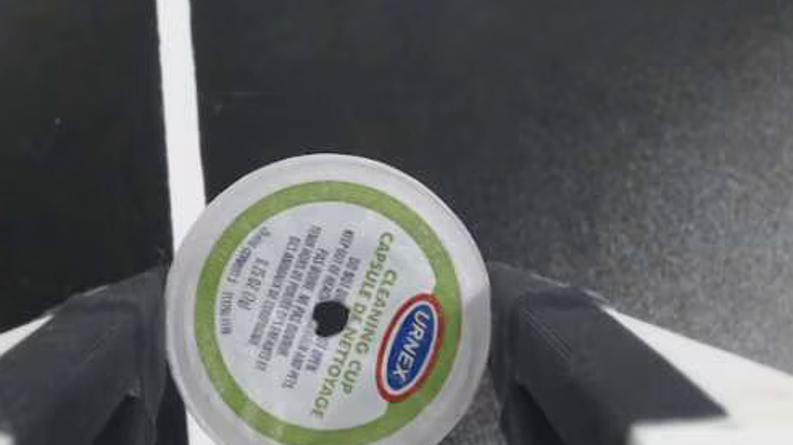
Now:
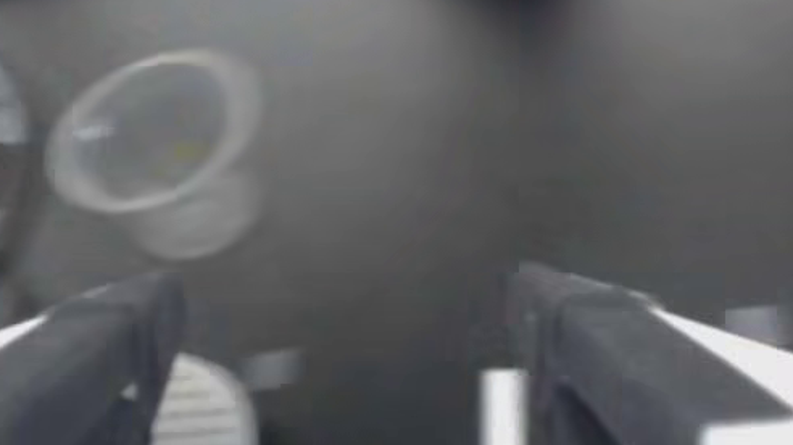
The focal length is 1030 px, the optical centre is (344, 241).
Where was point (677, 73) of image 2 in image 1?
out of view
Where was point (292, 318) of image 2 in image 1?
out of view
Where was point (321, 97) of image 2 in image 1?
out of view
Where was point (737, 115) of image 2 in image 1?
out of view
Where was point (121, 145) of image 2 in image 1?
out of view
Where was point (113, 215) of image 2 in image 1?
out of view
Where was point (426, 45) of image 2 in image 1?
out of view
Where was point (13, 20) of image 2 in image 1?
out of view
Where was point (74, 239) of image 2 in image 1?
out of view
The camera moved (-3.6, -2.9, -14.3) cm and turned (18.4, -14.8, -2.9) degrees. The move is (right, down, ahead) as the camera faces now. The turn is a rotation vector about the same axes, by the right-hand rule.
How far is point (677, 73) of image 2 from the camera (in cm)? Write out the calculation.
Match in image 1: out of view, so can't triangulate
Estimated depth ≈ 49.7 cm
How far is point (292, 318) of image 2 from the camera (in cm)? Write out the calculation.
Match in image 1: out of view, so can't triangulate
Estimated depth ≈ 47.5 cm
